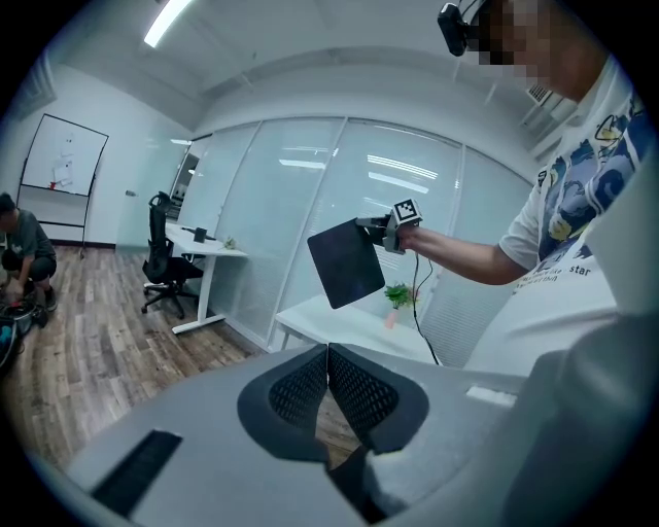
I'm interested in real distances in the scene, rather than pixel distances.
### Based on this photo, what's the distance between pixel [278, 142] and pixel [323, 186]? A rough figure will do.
86 centimeters

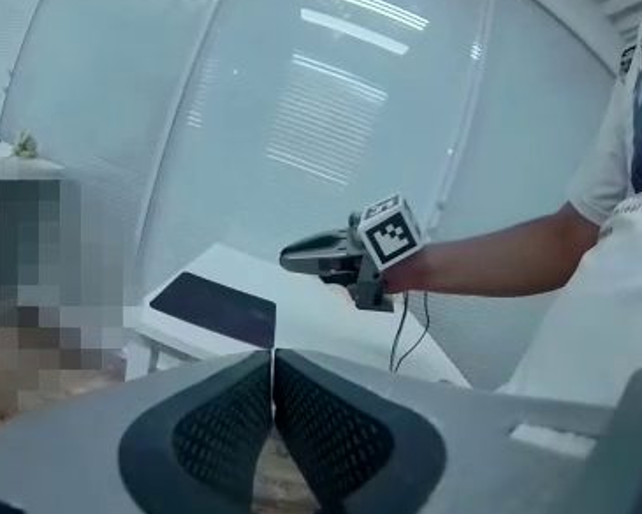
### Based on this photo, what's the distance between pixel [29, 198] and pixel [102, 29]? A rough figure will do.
94 centimeters

